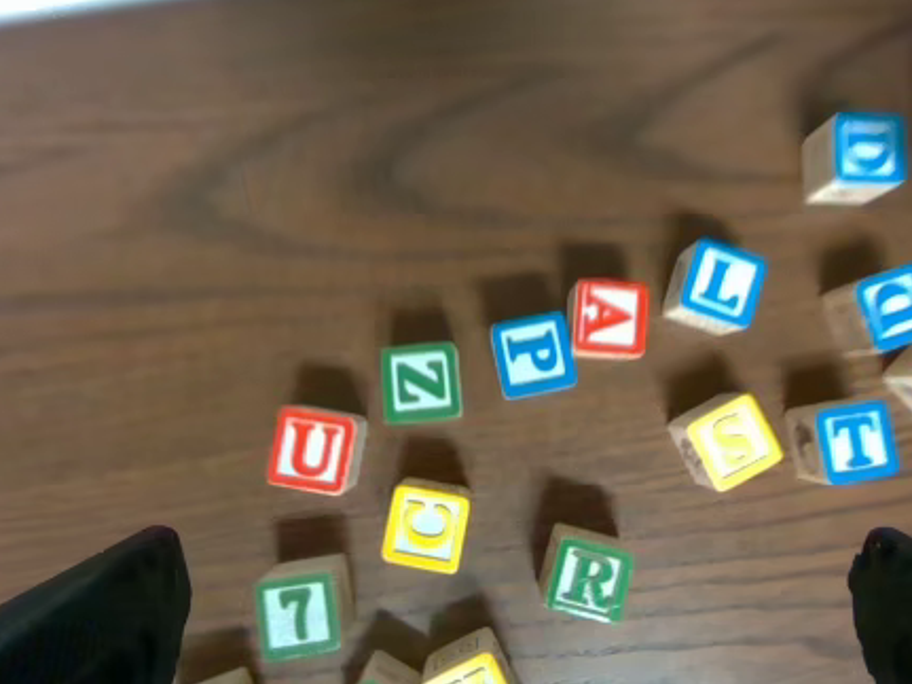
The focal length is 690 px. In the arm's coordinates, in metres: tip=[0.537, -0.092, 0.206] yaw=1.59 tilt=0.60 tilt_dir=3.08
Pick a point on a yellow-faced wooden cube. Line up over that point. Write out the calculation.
Yellow-faced wooden cube: pixel (432, 505)
Spot straight below the gripper: (484, 468)
Offset right in the image ≈ -0.020 m
Offset up in the image ≈ -0.012 m
Image right, in the arm's axes = (cos(yaw), sin(yaw)) = (cos(1.59), sin(1.59)) = (-0.019, 1.000)
Image up, in the arm's axes = (-sin(yaw), cos(yaw)) = (-1.000, -0.019)
Move = offset right * image right + offset up * image up = -0.020 * (-0.019, 1.000) + (-0.012) * (-1.000, -0.019) = (0.012, -0.020) m
Goal = tip + move = (0.537, -0.092) + (0.012, -0.020) = (0.549, -0.112) m
Distance to move = sqrt(0.012^2 + (-0.020)^2) = 0.023 m
Lined up to begin with (within 0.02 m)? 0.023 >= 0.02, so no
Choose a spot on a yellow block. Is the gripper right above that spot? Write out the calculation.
Yellow block: pixel (733, 439)
Spot straight below the gripper: (484, 468)
Offset right in the image ≈ 0.100 m
Offset up in the image ≈ 0.014 m
Image right, in the arm's axes = (cos(yaw), sin(yaw)) = (cos(1.59), sin(1.59)) = (-0.019, 1.000)
Image up, in the arm's axes = (-sin(yaw), cos(yaw)) = (-1.000, -0.019)
Move = offset right * image right + offset up * image up = 0.100 * (-0.019, 1.000) + 0.014 * (-1.000, -0.019) = (-0.016, 0.100) m
Goal = tip + move = (0.537, -0.092) + (-0.016, 0.100) = (0.521, 0.008) m
Distance to move = sqrt((-0.016)^2 + 0.100^2) = 0.101 m
Lined up (within 0.02 m)? 0.101 >= 0.02, so no
